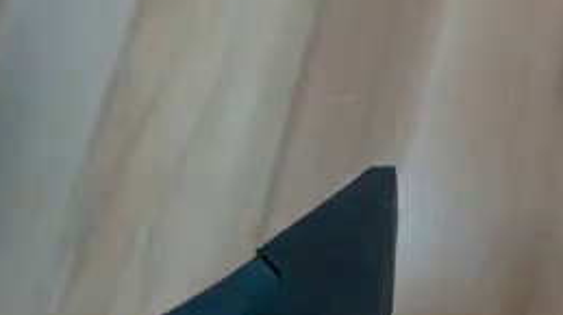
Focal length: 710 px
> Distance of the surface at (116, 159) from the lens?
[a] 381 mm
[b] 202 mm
b
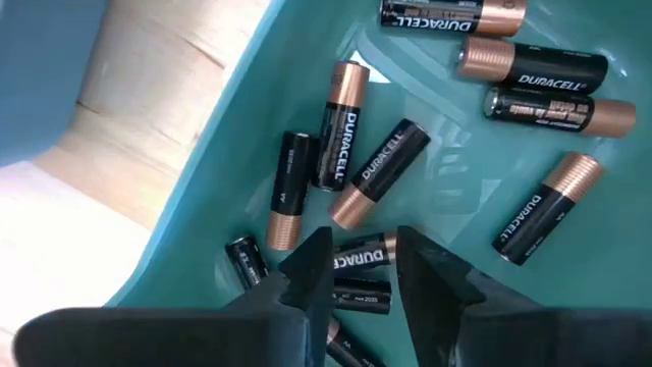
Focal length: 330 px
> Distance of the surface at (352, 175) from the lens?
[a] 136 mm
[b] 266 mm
a
